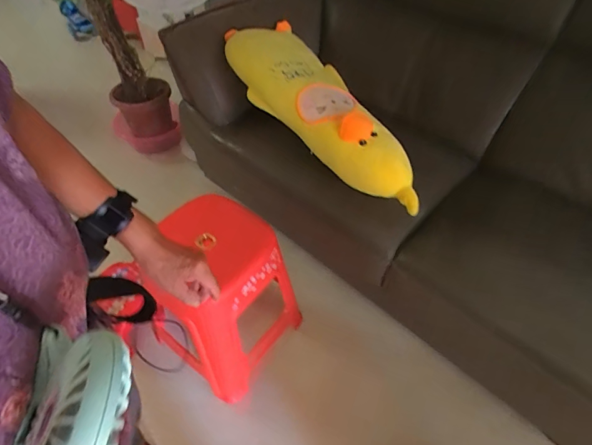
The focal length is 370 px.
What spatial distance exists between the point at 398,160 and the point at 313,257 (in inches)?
19.57

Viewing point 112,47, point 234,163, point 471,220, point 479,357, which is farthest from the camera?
point 112,47

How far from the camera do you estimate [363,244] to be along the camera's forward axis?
1067mm

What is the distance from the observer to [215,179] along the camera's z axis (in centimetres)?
153.6

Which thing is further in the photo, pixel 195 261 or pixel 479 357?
pixel 479 357

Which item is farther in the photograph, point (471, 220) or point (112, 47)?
point (112, 47)

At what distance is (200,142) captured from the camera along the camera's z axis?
1458 millimetres

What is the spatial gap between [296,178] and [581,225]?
0.833 m

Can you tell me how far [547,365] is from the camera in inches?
34.63

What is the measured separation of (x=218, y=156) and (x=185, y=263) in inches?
38.25

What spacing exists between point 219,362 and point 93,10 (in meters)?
1.416

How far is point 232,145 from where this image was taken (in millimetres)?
1296

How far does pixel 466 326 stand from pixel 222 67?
1125 mm

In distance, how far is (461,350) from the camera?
106.2 centimetres

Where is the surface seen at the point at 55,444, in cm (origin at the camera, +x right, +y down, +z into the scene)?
(-10.7, 9.8, 16.3)

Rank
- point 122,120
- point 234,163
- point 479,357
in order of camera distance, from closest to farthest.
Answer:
point 479,357
point 234,163
point 122,120

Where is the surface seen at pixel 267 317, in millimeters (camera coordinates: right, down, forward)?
(-105, 348, 1355)

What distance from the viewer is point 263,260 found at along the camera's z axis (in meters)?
0.867

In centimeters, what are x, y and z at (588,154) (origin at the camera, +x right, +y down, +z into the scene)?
(100.2, -23.2, 126.1)

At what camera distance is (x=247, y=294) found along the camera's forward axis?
871 millimetres

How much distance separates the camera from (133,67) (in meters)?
1.634

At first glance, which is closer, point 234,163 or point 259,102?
point 259,102

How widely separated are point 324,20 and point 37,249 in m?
1.839
